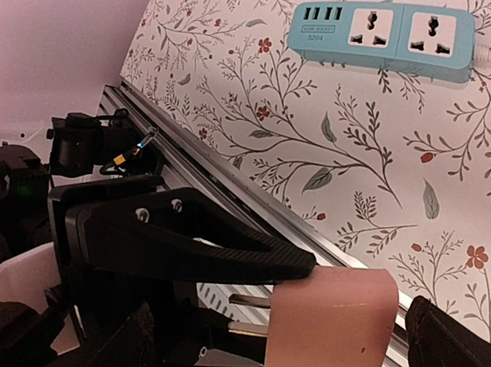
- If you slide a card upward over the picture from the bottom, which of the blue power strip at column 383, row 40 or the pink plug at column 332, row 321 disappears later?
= the blue power strip
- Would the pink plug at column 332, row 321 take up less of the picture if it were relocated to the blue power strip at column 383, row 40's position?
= yes
